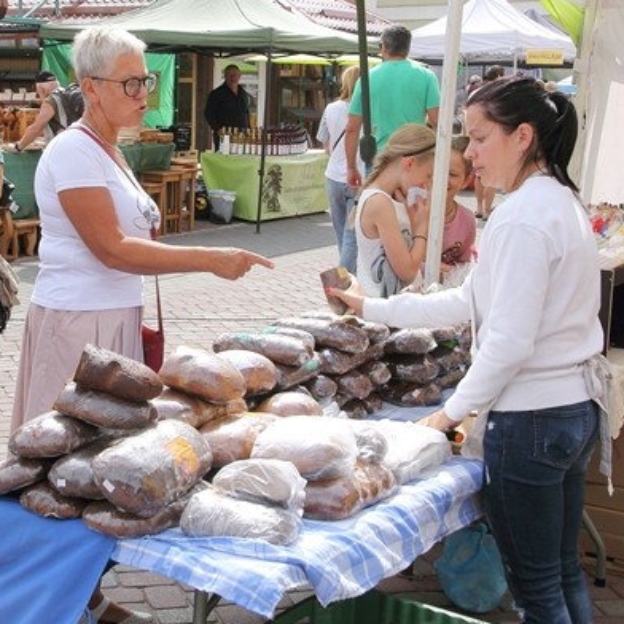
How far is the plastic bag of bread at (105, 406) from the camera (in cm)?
265.4
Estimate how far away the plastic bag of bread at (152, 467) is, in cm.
249.0
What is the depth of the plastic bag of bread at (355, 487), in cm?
265.6
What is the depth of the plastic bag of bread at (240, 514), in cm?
248.6
